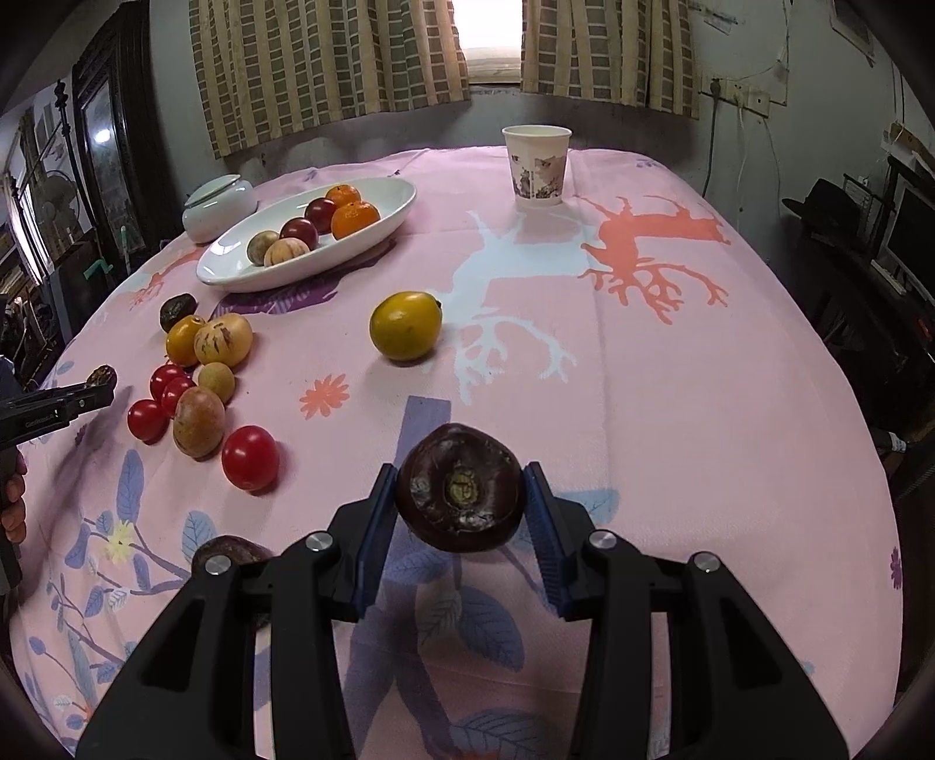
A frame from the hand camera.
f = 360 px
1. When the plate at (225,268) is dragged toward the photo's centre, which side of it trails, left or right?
Left.
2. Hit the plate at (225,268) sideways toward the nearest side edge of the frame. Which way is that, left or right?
Left.
